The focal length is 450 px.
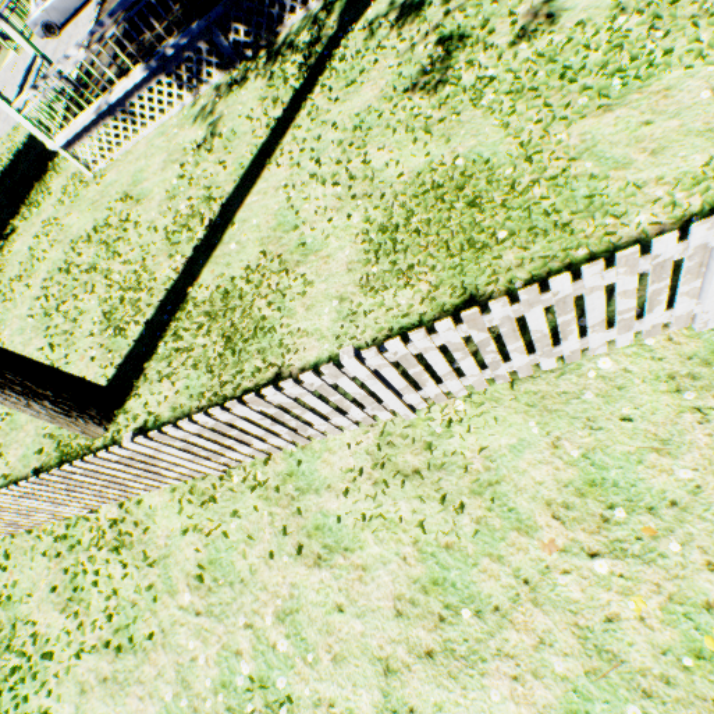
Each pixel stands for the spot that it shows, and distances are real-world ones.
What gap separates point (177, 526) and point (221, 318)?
3052 millimetres

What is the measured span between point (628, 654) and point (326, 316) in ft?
14.3

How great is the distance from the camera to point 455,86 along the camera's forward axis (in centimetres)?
645

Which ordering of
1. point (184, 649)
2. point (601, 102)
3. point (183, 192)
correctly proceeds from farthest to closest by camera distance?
point (183, 192), point (601, 102), point (184, 649)

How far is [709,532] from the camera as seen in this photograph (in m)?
3.11

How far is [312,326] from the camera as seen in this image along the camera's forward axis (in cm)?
577

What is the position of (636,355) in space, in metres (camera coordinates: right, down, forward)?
(2.34, 0.01, 3.85)

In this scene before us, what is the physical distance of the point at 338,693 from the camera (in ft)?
12.0

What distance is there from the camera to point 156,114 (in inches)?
434

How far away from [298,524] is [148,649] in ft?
7.71

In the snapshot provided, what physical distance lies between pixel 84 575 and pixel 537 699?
564 cm

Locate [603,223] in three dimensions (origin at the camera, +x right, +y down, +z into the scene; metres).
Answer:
(2.38, -1.27, 4.55)

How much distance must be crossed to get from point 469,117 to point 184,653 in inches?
286

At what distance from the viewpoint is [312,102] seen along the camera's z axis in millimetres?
8174

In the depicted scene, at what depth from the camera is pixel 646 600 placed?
3080 mm

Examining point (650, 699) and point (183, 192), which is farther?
point (183, 192)

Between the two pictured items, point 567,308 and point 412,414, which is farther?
point 412,414

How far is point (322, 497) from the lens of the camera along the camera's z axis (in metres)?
4.59

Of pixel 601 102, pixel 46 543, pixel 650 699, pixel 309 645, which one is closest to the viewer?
pixel 650 699

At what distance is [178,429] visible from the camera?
163 inches

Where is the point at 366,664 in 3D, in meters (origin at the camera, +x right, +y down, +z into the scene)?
(0.08, 2.67, 3.67)

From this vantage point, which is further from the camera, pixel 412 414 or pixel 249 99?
pixel 249 99

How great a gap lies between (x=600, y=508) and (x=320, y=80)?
8.10 metres
